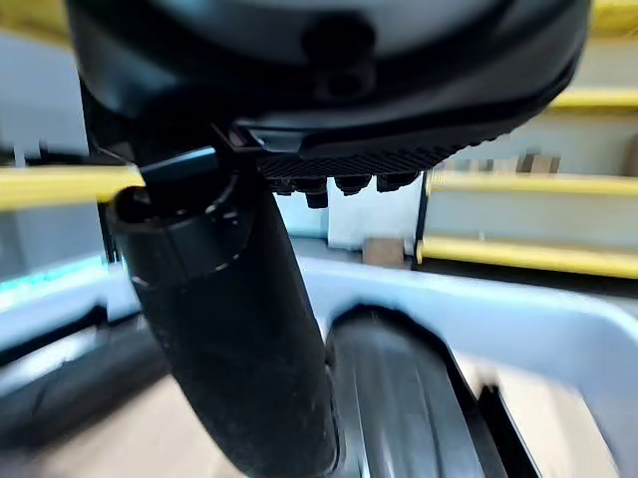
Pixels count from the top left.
The surface at (319,162) and the surface at (375,42): which is further from the camera?
surface at (319,162)
The surface at (577,444) and the surface at (302,396): which is further from the camera?
surface at (577,444)
The surface at (545,95) and the surface at (581,446): which is further from the camera?
surface at (581,446)
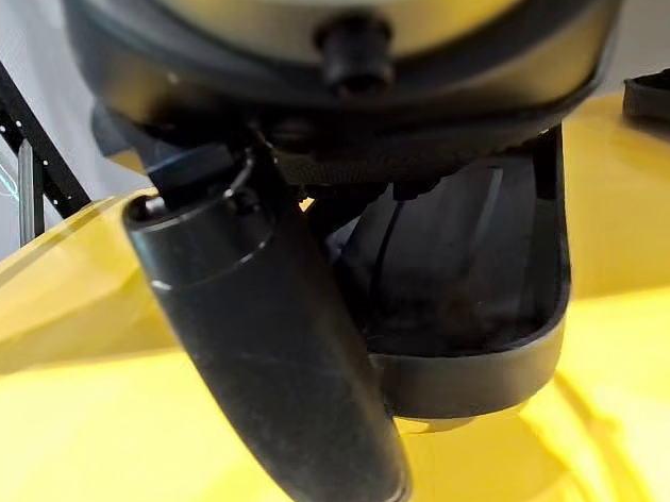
The surface at (395,240) and the surface at (359,435): which is further from the camera?
surface at (395,240)
The surface at (417,232) and the surface at (515,369): which is further from the camera?
surface at (417,232)
The surface at (388,274) and the surface at (390,458): which is further from the camera?
surface at (388,274)
